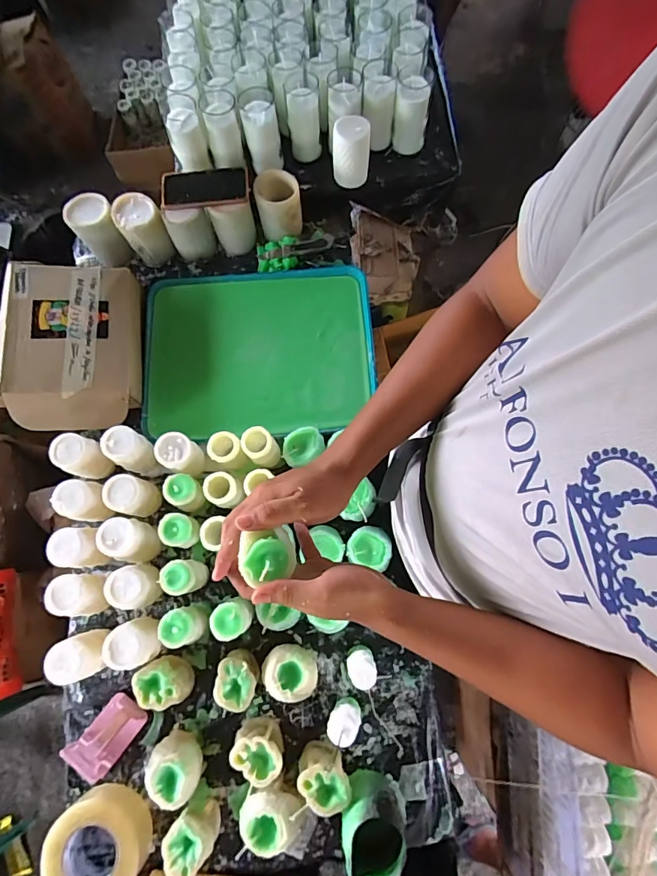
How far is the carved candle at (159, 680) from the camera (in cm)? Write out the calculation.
Endpoints: (134, 697), (193, 669)
Real size ≈ 10.0 cm
Size in pixels = sqrt((193 - 134)^2 + (697 - 669)^2) = 65 px
Focal length ≈ 430 px
Distance from the camera = focal length * real size / size in pixels = 430 * 10.0 / 65 = 66.2 cm
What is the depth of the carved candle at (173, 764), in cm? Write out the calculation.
Endpoints: (189, 732), (159, 808)
Real size ≈ 12.0 cm
Size in pixels = sqrt((189 - 159)^2 + (808 - 732)^2) = 82 px
Distance from the camera = focal length * real size / size in pixels = 430 * 12.0 / 82 = 62.9 cm
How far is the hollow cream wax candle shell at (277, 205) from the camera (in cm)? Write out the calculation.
Endpoints: (271, 169), (287, 237)
Real size ≈ 13.8 cm
Size in pixels = sqrt((287 - 271)^2 + (237 - 169)^2) = 70 px
Distance from the camera = focal length * real size / size in pixels = 430 * 13.8 / 70 = 84.8 cm
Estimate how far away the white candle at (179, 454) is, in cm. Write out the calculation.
Endpoints: (154, 454), (204, 454)
Real size ≈ 8.6 cm
Size in pixels = 204 - 154 = 50 px
Distance from the camera = focal length * real size / size in pixels = 430 * 8.6 / 50 = 74.0 cm
